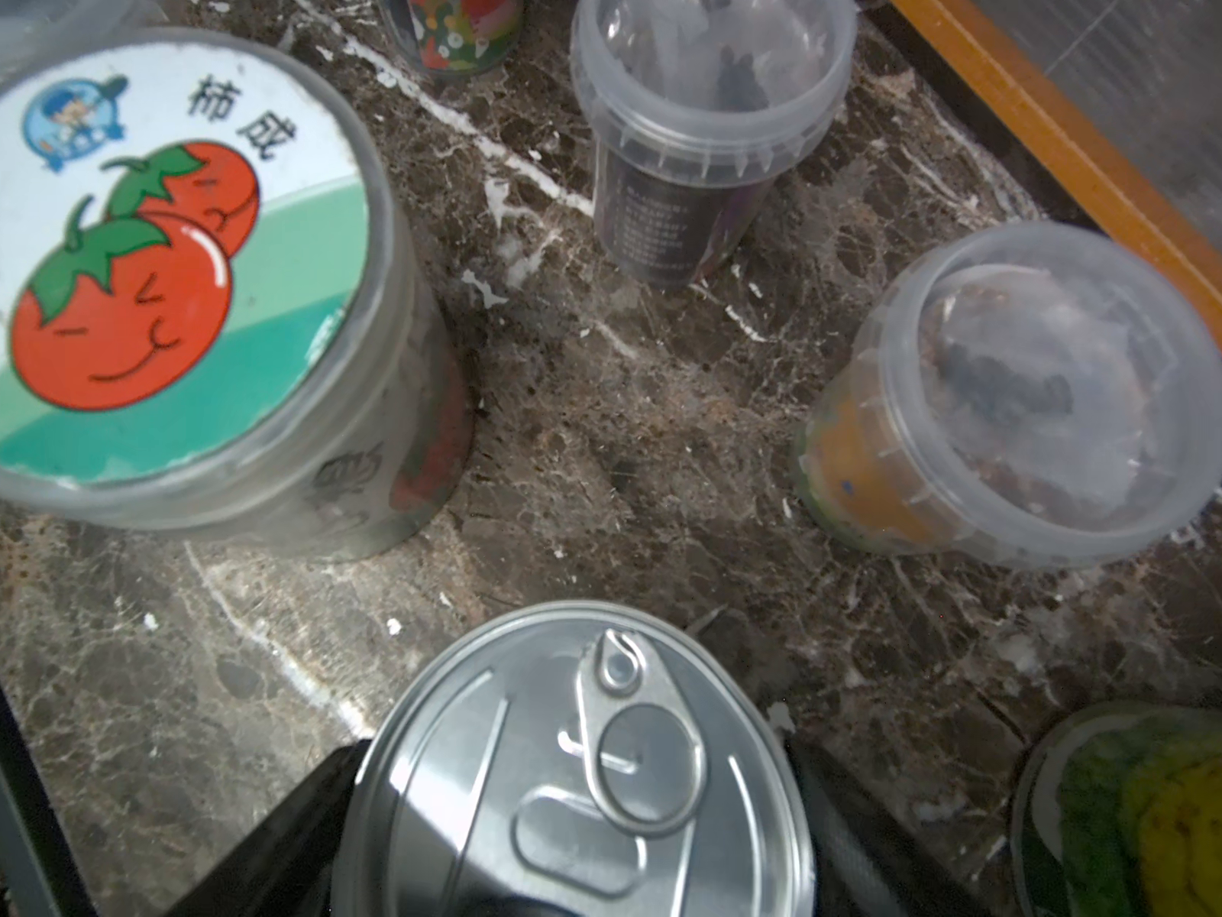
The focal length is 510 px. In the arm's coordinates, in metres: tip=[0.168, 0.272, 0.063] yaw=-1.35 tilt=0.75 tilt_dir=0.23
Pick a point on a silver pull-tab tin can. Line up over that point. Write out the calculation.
Silver pull-tab tin can: pixel (574, 762)
Where the gripper would land: (574, 764)
Offset right in the image ~ 0.000 m
Offset up in the image ~ 0.004 m
Image right, in the arm's axes = (cos(yaw), sin(yaw)) = (cos(-1.35), sin(-1.35)) = (0.219, -0.976)
Image up, in the arm's axes = (-sin(yaw), cos(yaw)) = (0.976, 0.219)
Move = offset right * image right + offset up * image up = 0.000 * (0.219, -0.976) + 0.004 * (0.976, 0.219) = (0.004, 0.001) m
New position = tip + move = (0.168, 0.272) + (0.004, 0.001) = (0.172, 0.273) m
Distance to move = sqrt(0.004**2 + 0.001**2) = 0.004 m
Already lined up (within 0.02 m)? 0.004 < 0.02, so yes
